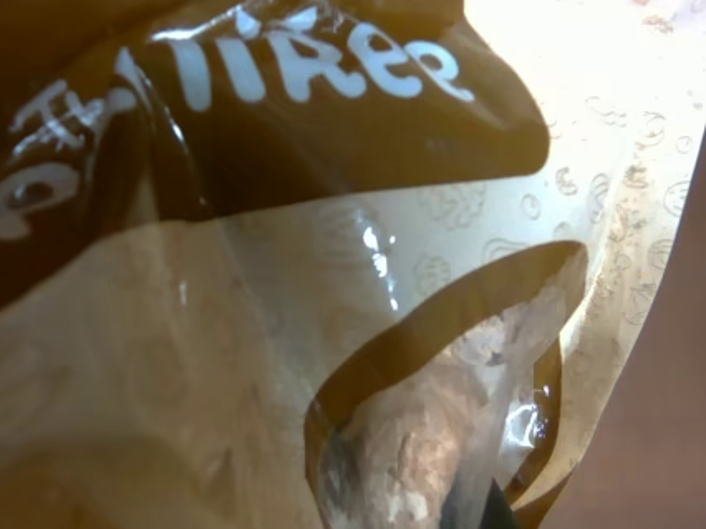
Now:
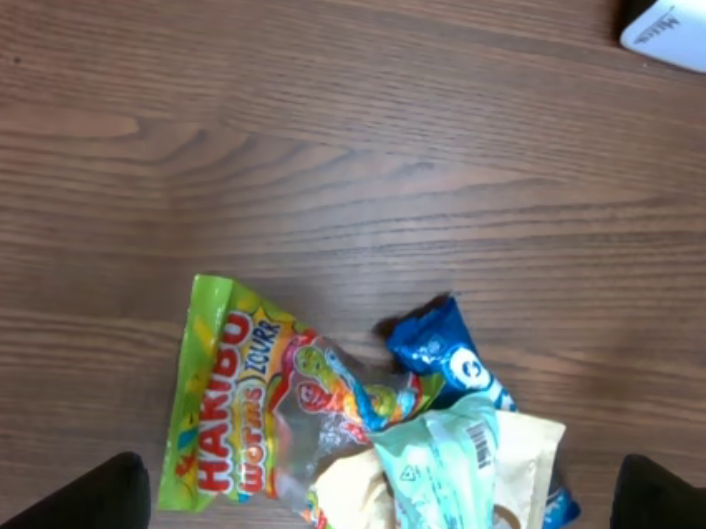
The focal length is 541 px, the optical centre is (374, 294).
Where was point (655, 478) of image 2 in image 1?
on the gripper
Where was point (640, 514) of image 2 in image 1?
on the gripper
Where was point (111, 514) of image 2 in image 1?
on the gripper
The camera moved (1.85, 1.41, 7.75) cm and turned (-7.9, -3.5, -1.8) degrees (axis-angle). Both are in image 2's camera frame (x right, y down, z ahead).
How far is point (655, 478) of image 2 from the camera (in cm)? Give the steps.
Same point in image 1: it moves with the camera, so can't triangulate
Depth by eye: about 8.3 cm
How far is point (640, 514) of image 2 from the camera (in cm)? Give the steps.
Same point in image 1: it moves with the camera, so can't triangulate
Depth by eye: about 7.8 cm
